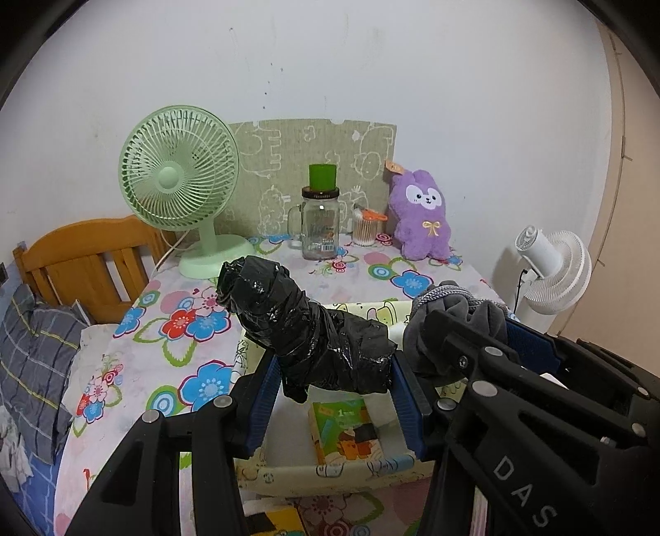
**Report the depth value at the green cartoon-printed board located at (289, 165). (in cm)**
53cm.

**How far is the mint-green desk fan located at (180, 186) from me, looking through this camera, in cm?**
31cm.

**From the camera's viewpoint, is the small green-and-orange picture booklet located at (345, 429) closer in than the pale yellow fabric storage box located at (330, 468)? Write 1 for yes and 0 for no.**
0

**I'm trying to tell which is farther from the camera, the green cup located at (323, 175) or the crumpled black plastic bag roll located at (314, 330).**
The green cup.

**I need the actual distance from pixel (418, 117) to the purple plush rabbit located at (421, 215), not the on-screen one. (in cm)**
26cm.

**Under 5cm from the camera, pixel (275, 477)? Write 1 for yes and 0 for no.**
0

